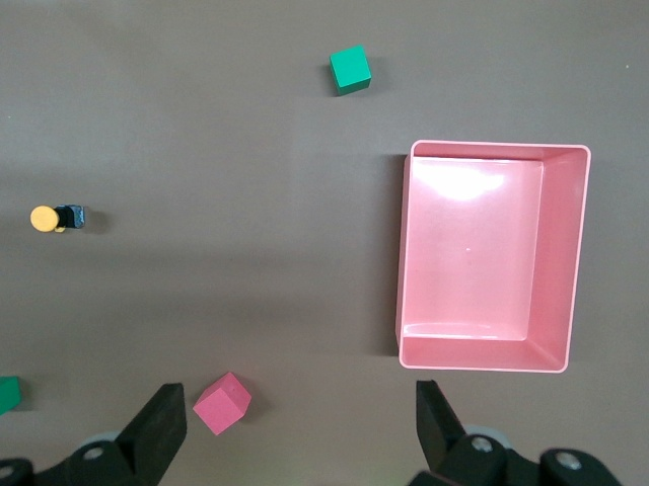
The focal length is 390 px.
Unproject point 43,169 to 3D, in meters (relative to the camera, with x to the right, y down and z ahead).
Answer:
(-0.467, -0.124, 0.639)

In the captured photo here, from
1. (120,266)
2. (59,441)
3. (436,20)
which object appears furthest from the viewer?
(59,441)

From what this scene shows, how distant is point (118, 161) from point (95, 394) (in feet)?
1.35

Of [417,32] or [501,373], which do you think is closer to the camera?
[417,32]

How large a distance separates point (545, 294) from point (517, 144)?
249mm

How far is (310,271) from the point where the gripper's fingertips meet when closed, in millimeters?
488

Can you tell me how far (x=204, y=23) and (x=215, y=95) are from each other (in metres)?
0.11

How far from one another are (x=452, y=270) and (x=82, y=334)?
2.106ft

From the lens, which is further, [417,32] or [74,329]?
[74,329]

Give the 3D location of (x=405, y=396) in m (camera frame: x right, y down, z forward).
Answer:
(0.135, 0.262, 0.674)

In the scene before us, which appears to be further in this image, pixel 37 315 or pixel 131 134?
pixel 37 315

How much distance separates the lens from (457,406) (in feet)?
2.21

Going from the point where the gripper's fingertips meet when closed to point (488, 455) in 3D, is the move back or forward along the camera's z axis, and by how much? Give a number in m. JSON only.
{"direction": "back", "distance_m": 0.065}

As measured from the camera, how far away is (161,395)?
0.13 metres

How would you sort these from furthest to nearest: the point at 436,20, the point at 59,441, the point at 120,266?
the point at 59,441 → the point at 120,266 → the point at 436,20

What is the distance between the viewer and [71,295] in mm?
666

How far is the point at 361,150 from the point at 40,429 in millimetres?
753

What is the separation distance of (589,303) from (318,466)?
1.781 ft

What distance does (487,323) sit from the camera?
0.65 m

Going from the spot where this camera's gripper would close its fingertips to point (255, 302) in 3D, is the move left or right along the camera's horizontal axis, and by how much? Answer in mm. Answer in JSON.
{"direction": "left", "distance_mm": 110}

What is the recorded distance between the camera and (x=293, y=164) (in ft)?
2.07

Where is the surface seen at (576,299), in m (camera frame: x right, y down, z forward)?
(0.413, 0.091, 0.644)

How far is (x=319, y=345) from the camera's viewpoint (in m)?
0.67

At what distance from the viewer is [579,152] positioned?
53.7 centimetres

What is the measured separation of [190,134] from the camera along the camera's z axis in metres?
0.63

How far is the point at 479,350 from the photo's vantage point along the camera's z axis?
0.62 m

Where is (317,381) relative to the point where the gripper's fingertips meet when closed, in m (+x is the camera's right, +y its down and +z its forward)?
(-0.005, 0.176, 0.511)
